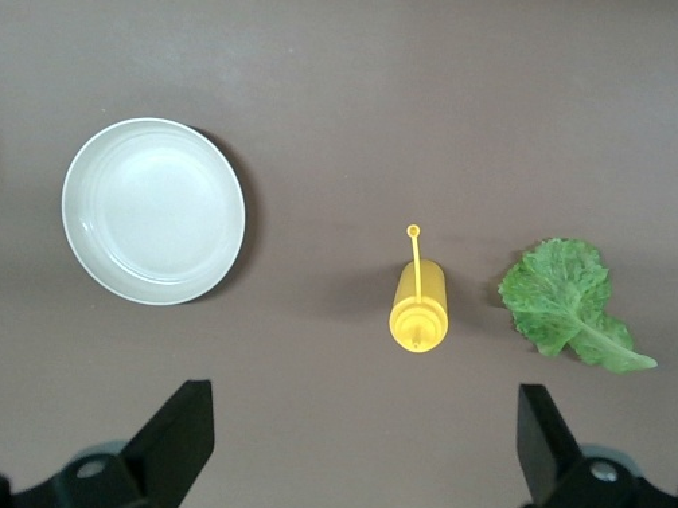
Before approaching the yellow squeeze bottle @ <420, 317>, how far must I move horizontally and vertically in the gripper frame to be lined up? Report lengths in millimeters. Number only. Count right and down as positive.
+26, +56

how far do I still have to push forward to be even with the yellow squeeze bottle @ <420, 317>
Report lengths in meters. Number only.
0.241

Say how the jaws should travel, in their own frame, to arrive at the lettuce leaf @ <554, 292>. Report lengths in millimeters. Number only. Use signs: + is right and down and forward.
+169, +71, +365

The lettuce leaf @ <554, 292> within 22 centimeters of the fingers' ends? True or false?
False.

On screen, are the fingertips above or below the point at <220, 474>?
Above.

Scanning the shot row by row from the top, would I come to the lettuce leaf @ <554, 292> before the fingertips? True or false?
True.

